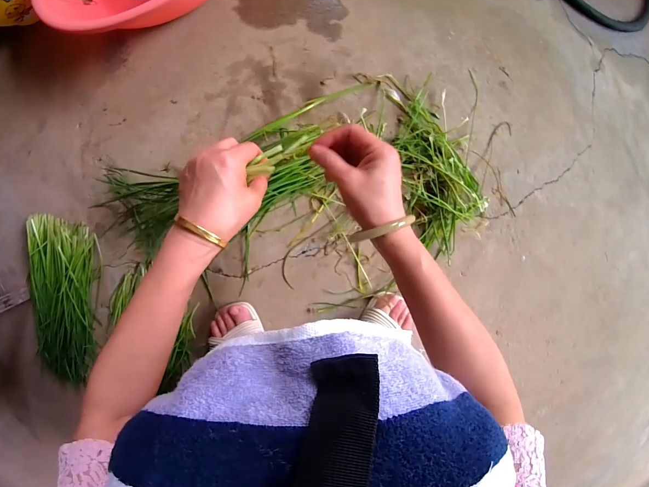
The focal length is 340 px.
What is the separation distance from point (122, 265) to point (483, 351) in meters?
0.523

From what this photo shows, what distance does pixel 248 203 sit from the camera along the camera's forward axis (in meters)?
0.304

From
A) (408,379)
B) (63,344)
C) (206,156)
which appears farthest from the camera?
(63,344)

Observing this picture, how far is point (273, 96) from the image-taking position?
44.1 centimetres

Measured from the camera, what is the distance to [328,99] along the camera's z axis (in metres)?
0.444

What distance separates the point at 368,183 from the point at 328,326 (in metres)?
0.169

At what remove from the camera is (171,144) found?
44.3cm

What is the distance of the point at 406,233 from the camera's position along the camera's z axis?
295mm

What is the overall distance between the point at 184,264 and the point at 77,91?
1.418ft

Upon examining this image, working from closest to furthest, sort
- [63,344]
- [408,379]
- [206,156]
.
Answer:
[408,379]
[206,156]
[63,344]

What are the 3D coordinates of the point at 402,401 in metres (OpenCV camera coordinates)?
(0.038, 0.068, 0.138)

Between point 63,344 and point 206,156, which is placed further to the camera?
point 63,344

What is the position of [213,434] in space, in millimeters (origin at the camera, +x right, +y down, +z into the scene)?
(-48, 89, 132)

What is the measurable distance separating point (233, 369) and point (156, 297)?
144mm

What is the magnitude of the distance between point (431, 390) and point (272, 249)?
0.369 m

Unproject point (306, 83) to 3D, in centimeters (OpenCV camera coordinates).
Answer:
(-1.5, -22.6, 43.9)

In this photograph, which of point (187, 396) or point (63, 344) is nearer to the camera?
point (187, 396)

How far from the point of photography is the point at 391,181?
0.295 m

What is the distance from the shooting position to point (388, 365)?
147 millimetres

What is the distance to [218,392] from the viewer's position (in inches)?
5.88

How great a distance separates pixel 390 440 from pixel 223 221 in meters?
0.222

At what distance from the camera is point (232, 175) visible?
0.917 feet
